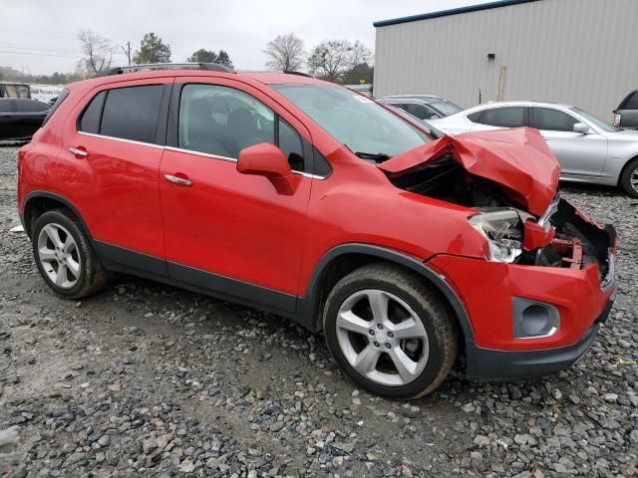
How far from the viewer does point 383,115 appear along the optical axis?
347 centimetres

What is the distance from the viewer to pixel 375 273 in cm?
251

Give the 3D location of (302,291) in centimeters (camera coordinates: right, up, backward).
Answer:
(-9, -29, -277)

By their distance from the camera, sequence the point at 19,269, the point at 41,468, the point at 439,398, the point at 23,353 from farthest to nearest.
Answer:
the point at 19,269 > the point at 23,353 > the point at 439,398 > the point at 41,468

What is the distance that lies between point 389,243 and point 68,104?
281 centimetres

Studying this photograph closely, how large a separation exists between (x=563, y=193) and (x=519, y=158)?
238 inches

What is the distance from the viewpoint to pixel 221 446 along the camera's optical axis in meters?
2.36

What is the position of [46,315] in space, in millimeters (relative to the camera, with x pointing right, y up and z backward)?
(-2046, -572, -3734)

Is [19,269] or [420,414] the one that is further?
[19,269]

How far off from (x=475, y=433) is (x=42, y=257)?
135 inches

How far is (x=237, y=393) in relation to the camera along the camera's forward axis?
9.05ft

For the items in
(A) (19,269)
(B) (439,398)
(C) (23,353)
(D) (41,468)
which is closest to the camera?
(D) (41,468)

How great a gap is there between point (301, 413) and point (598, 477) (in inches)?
54.4

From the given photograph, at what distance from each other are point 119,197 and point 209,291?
35.9 inches

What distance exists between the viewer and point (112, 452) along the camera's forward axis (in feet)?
7.64

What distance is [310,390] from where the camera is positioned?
278 centimetres

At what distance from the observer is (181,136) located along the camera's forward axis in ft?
10.3

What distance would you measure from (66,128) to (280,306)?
218 cm

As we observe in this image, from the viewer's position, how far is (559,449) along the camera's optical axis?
2326 mm

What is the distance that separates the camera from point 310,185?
266 centimetres

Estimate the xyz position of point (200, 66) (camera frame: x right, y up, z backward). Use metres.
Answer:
(-0.81, 1.19, -3.42)

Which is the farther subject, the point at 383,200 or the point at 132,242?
the point at 132,242

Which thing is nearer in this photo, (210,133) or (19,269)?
(210,133)
